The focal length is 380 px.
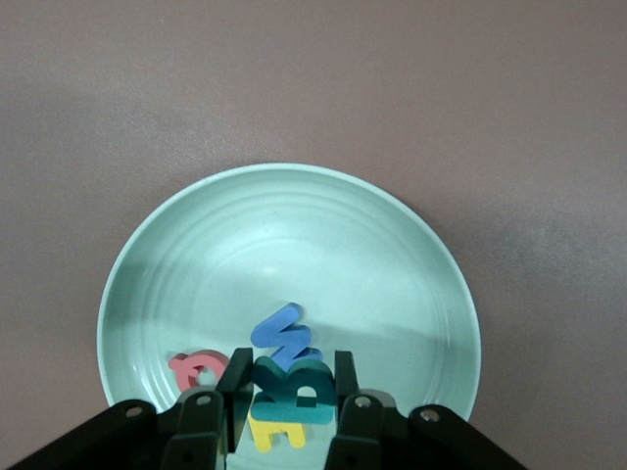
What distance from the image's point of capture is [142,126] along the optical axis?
211 mm

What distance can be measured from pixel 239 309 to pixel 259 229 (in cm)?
4.8

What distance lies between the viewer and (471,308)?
18.5cm

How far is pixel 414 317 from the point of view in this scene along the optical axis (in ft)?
0.681

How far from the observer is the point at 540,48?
0.195 metres

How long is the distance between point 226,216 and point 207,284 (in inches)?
1.63

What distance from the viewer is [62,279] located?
0.740 ft

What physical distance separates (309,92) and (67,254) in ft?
0.557

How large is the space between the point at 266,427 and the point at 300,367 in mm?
98

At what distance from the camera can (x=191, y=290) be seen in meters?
0.215

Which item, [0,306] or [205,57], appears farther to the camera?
[0,306]

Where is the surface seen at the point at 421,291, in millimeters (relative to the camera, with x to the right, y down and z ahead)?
(56, 28, 202)

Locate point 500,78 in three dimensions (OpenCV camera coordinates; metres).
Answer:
(0.096, -0.084, 0.198)

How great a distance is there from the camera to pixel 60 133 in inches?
8.45

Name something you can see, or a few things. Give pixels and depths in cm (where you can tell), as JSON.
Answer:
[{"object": "blue letter", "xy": [284, 336], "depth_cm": 21.1}, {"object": "mint green plate", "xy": [284, 246], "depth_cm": 21.0}, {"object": "red letter", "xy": [197, 370], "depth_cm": 21.8}, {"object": "yellow letter", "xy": [276, 428]}, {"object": "teal letter", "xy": [299, 389]}]

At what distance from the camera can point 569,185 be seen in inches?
7.98

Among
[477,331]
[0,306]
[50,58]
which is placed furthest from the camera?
[0,306]
